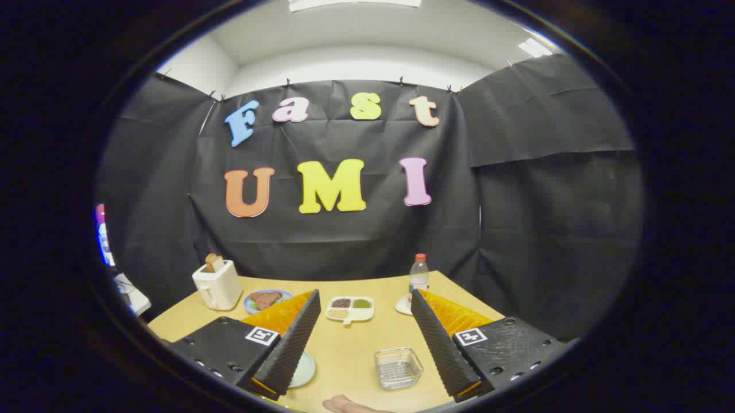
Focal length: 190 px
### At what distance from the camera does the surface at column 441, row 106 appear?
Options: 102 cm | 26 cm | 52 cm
102 cm

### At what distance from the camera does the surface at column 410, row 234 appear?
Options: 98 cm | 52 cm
98 cm

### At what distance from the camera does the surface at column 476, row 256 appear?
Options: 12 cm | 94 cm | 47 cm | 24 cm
94 cm

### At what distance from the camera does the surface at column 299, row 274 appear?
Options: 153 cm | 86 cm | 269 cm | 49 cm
86 cm

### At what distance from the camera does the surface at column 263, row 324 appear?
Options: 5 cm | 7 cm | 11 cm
7 cm

